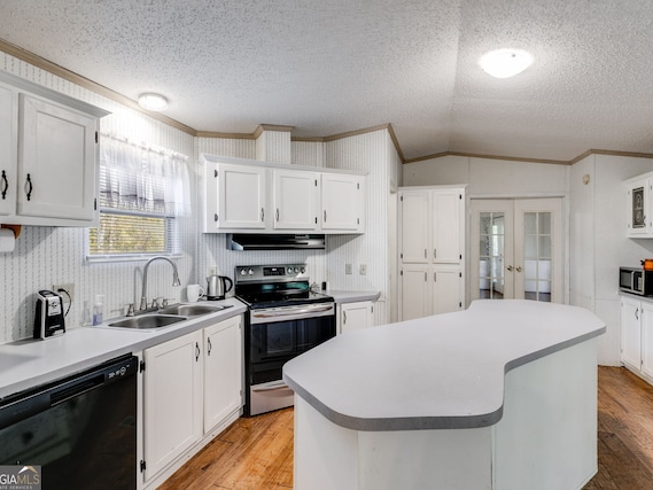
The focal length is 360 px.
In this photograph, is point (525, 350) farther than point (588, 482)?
No

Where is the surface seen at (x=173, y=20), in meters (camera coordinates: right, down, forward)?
(-0.75, -1.11, 1.79)

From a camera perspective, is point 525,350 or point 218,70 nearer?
point 525,350

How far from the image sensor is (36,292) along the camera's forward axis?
2.05m

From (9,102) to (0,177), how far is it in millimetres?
337

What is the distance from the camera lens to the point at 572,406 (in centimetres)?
176

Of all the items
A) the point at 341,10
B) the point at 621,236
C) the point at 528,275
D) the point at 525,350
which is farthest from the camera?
the point at 528,275

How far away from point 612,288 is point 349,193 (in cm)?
316

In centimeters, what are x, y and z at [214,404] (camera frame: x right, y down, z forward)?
(-79, 112, 255)

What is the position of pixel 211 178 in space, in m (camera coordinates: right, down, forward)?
(-0.98, -0.57, 3.09)

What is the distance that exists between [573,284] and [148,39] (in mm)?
5014

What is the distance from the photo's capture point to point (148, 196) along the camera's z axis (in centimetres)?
280

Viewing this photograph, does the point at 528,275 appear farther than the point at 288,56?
Yes

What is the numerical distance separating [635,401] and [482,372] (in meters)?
3.02

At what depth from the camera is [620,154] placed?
393 centimetres

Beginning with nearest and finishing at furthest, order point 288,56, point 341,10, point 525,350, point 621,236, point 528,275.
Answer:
1. point 525,350
2. point 341,10
3. point 288,56
4. point 621,236
5. point 528,275

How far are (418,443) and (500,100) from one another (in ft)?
9.16

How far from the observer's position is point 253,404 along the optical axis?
2.92 metres

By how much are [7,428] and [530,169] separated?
211 inches

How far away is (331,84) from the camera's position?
2603 millimetres

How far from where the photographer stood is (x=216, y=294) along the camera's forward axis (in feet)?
10.5

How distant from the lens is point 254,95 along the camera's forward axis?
274cm

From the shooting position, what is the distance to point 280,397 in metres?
3.01
